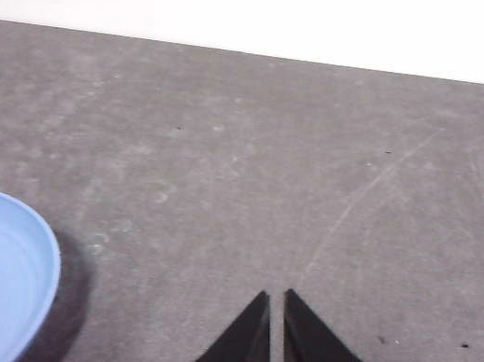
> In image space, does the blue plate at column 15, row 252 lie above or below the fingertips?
Above
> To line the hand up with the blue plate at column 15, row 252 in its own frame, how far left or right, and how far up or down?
16.0 centimetres to the left, 5.0 centimetres down
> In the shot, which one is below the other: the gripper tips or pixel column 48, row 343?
Pixel column 48, row 343
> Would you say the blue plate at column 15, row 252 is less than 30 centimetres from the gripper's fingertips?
Yep
